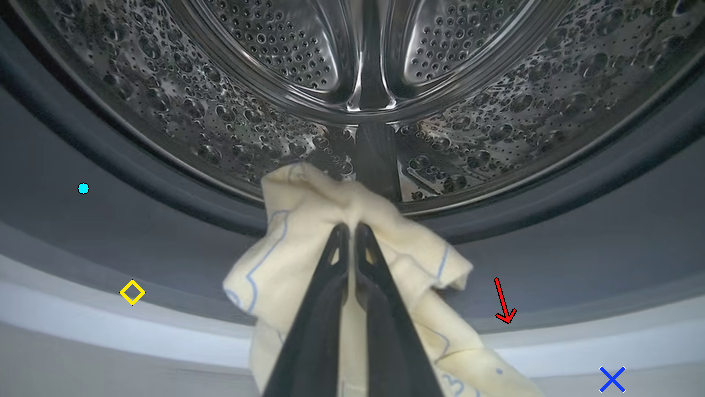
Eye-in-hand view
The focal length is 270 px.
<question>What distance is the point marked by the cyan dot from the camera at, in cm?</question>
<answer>The depth is 11.0 centimetres.</answer>
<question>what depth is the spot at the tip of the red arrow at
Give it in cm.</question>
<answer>Roughly 14.6 centimetres.</answer>
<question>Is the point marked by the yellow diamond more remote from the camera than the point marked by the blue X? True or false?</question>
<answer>False</answer>
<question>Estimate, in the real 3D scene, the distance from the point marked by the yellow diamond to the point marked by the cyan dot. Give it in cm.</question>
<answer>I'd say 5.2 centimetres.</answer>
